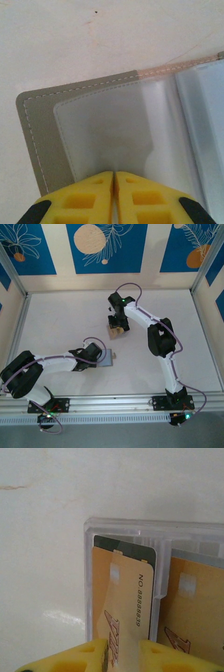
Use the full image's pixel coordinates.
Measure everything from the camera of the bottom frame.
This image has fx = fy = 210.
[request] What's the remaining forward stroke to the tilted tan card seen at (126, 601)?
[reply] Roughly 13 millimeters.
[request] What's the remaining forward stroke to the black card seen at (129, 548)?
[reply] Roughly 19 millimeters.
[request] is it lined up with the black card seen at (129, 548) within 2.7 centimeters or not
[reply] nope
